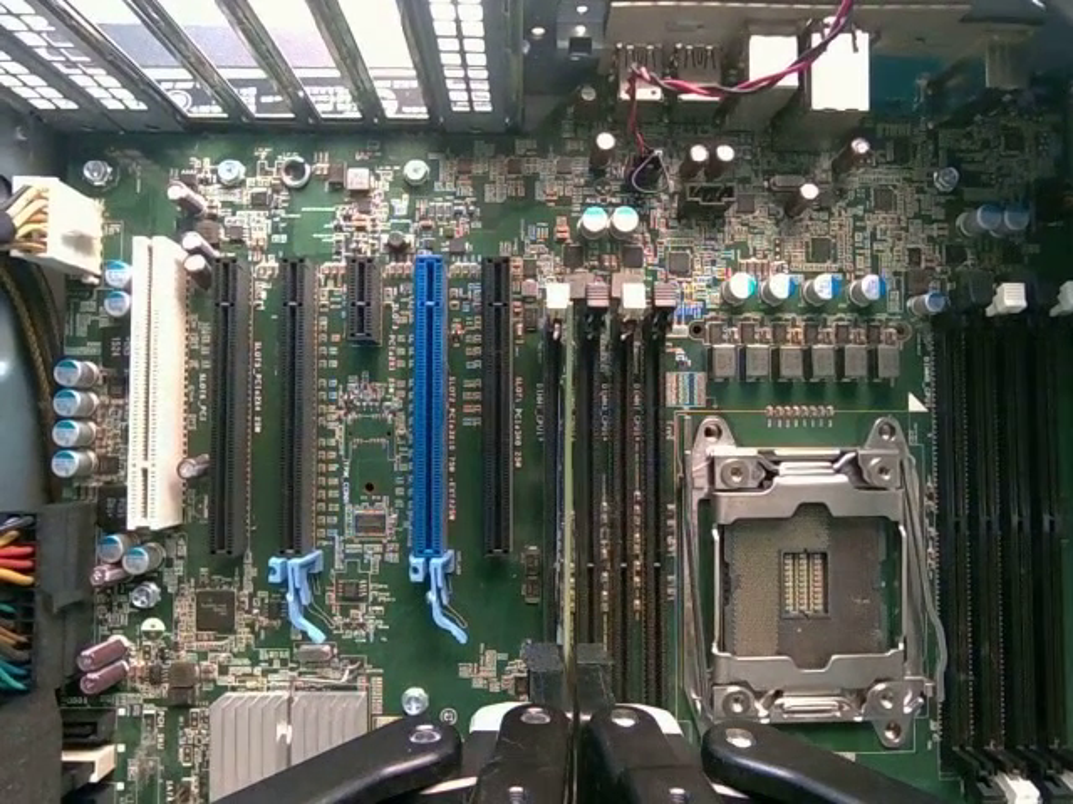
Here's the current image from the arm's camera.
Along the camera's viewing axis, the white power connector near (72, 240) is 0.19 m out.
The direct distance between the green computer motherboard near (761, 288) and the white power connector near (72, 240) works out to 0.21 m.
